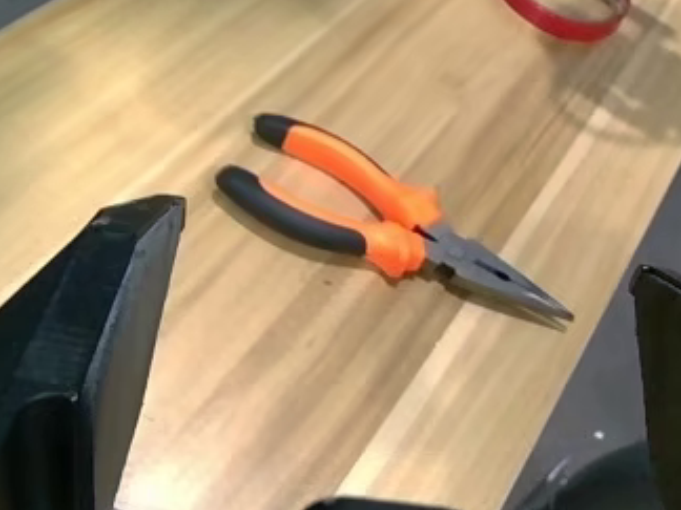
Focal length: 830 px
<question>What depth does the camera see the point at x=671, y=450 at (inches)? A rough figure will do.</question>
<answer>4in</answer>
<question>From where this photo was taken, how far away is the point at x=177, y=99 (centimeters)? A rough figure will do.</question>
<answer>39cm</answer>
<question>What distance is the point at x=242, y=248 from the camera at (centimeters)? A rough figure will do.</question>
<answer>35cm</answer>
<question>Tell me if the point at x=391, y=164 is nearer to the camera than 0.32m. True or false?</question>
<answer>False</answer>
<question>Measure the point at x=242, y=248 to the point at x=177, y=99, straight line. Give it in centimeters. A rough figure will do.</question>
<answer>9cm</answer>
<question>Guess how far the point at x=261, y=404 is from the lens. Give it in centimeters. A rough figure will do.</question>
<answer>31cm</answer>
